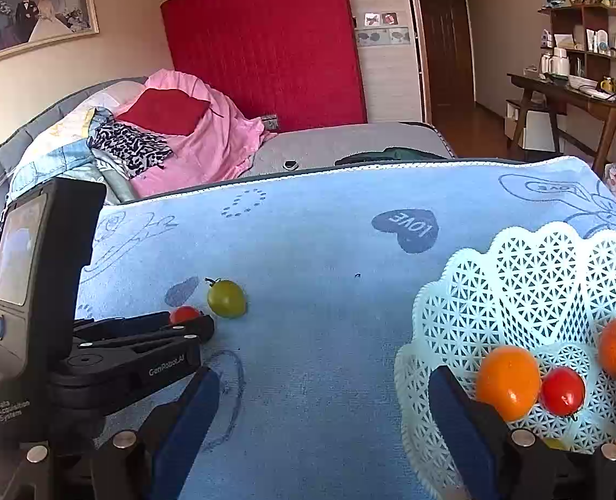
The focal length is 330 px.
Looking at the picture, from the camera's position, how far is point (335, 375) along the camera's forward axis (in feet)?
0.627

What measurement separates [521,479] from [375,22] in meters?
3.421

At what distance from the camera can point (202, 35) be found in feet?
8.568

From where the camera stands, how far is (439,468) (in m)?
0.097

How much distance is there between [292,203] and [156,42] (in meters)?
3.250

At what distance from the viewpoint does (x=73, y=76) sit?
1.655m

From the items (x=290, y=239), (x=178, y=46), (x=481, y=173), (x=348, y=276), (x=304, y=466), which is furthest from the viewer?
(x=178, y=46)

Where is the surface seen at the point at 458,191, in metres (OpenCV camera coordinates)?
(0.166, -0.068, 0.342)

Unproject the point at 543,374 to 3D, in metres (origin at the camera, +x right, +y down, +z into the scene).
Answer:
(0.137, 0.069, 0.149)

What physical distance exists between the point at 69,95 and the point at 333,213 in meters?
2.187

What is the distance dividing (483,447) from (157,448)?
0.082 m

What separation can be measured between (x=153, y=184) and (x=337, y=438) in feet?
3.736

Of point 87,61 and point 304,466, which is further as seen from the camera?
point 87,61

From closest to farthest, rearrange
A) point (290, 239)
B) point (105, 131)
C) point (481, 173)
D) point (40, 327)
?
1. point (40, 327)
2. point (290, 239)
3. point (481, 173)
4. point (105, 131)

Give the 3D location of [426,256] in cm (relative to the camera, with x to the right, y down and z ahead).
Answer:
(9.6, 0.4, 26.1)

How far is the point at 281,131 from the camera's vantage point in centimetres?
294.9

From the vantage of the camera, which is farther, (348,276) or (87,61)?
(87,61)

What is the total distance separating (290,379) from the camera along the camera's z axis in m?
0.194

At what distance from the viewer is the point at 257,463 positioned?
0.497 feet

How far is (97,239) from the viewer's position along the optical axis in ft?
1.361

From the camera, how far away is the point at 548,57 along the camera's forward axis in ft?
4.736

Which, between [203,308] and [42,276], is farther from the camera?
[203,308]

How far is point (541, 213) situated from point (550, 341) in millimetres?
161
